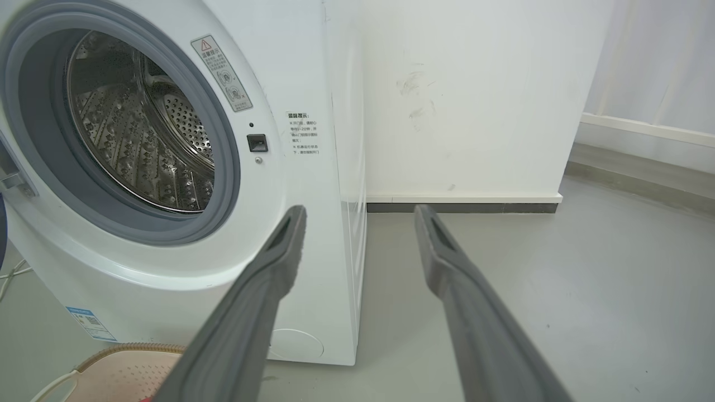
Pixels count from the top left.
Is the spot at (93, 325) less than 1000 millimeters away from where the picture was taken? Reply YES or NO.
YES
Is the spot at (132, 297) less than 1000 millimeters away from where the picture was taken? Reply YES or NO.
YES
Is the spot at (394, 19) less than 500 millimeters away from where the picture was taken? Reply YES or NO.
NO
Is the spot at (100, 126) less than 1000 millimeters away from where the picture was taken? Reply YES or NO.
YES
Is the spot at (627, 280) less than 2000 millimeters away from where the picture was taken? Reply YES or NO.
YES
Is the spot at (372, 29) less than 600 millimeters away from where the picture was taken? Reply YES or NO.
NO
